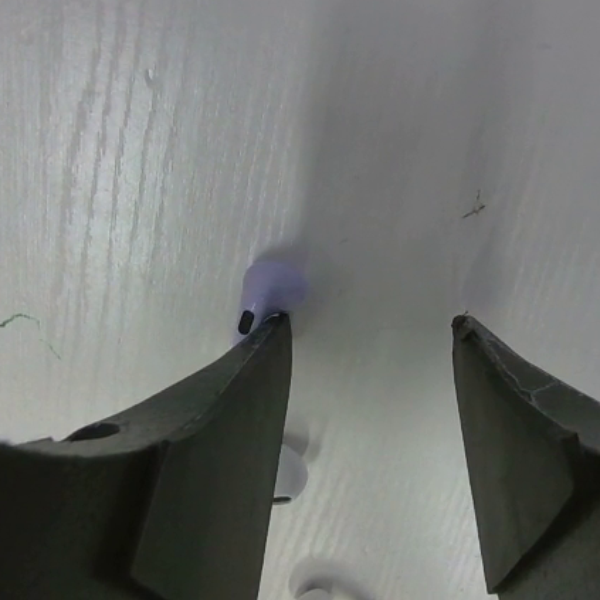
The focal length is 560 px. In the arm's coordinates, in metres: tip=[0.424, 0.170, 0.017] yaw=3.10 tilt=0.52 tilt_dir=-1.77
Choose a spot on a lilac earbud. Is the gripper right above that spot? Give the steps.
Lilac earbud: at (275, 287)
Going straight down, the gripper lands at: (370, 317)
Gap right in the picture ≈ -0.025 m
Gap up in the picture ≈ 0.011 m
Picture right, in the arm's axes = (cos(yaw), sin(yaw)) = (cos(3.10), sin(3.10)) = (-0.999, 0.042)
Picture up, in the arm's axes = (-sin(yaw), cos(yaw)) = (-0.042, -0.999)
Move = gap right × picture right + gap up × picture up = -0.025 × (-0.999, 0.042) + 0.011 × (-0.042, -0.999) = (0.025, -0.012) m
New position = tip + move = (0.424, 0.170) + (0.025, -0.012) = (0.449, 0.158) m
Distance to move = √(0.025² + (-0.012)²) = 0.028 m
Lined up (within 0.02 m)? 0.028 ≥ 0.02, so no
